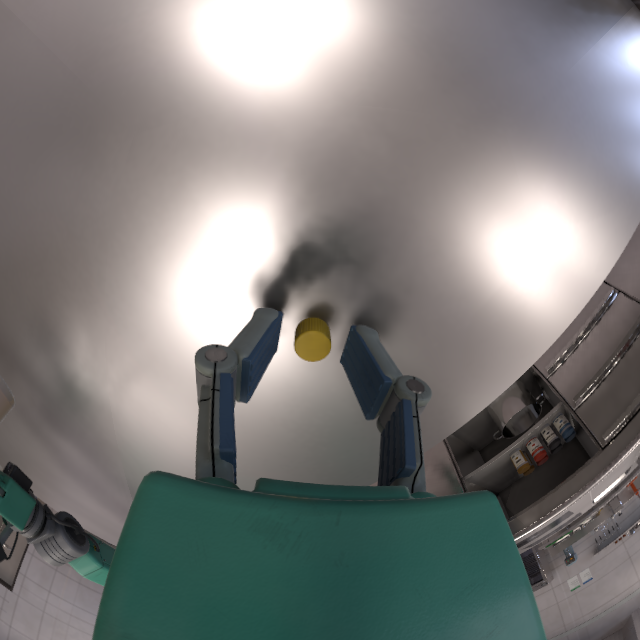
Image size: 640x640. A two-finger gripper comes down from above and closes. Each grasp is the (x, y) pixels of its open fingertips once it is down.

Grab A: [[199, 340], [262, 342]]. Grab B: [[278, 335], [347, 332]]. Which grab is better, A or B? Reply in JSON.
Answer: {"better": "B", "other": "misses"}

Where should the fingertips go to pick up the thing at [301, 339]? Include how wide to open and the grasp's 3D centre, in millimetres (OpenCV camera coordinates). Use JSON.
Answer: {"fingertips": [[274, 335], [350, 334]], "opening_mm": 39, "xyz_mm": [-4, 7, 138]}

